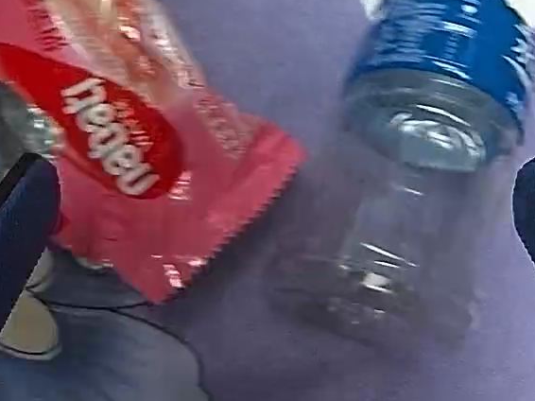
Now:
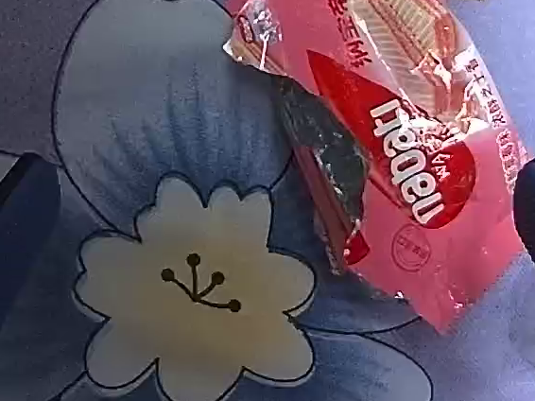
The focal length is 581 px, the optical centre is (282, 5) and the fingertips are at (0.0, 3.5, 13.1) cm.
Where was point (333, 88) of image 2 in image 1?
[22, 74]
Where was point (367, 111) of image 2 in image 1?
[59, 91]
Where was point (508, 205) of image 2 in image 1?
[237, 172]
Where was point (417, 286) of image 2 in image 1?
[126, 255]
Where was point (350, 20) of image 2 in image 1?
[44, 10]
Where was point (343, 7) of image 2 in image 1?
out of view
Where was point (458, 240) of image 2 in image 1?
[179, 210]
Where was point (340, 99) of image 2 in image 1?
[31, 83]
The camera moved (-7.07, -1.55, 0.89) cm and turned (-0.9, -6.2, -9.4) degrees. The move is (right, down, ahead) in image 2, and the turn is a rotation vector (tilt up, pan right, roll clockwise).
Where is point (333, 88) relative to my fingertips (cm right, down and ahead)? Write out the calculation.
Match in image 1: (22, 74)
Lens distortion: too large to triangulate
Depth by eye ≈ 14.6 cm
Right of the camera = (x - centre x) × depth / focal length = (333 - 282) × 14.6 / 581 = 1.3 cm
Down from the camera = (y - centre y) × depth / focal length = (88 - 5) × 14.6 / 581 = 2.1 cm
From the fingertips = (right, down, depth) - fingertips = (1.3, 2.1, 14.6) - (0.0, 3.5, 13.1) = (1.3, -1.4, 1.5) cm
Would the fingertips close on that exact spot? no
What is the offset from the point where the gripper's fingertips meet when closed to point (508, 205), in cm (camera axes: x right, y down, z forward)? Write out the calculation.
Match in image 1: (237, 172)
Lens distortion: too large to triangulate
Depth by eye ≈ 15.4 cm
Right of the camera ≈ 6.6 cm
Down from the camera ≈ 5.9 cm
From the fingertips = (right, down, depth) - fingertips = (6.6, 5.9, 15.4) - (0.0, 3.5, 13.1) = (6.6, 2.4, 2.3) cm
Would the fingertips close on that exact spot? no
